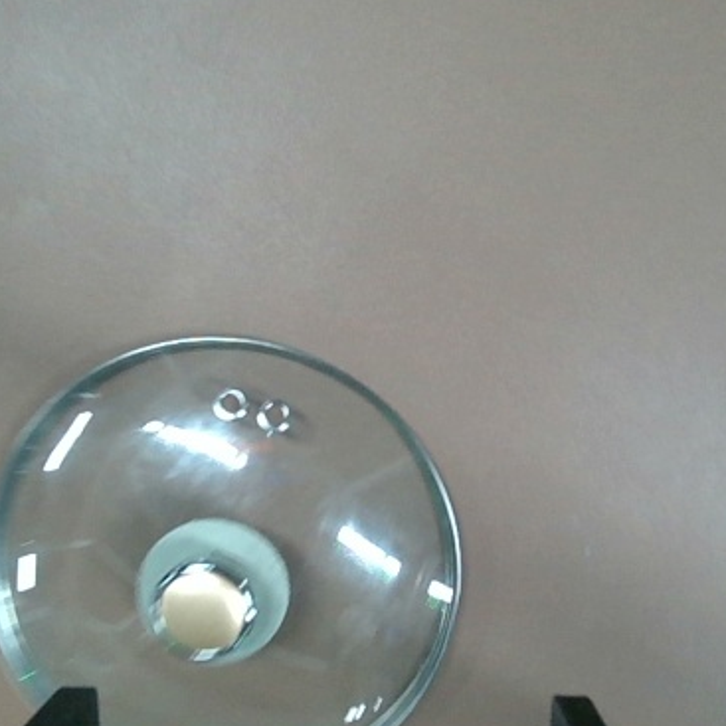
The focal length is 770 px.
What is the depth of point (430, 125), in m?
0.367
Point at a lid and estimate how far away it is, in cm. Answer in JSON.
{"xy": [224, 544], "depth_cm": 35.8}
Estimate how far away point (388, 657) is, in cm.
40.4
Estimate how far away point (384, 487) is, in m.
0.391
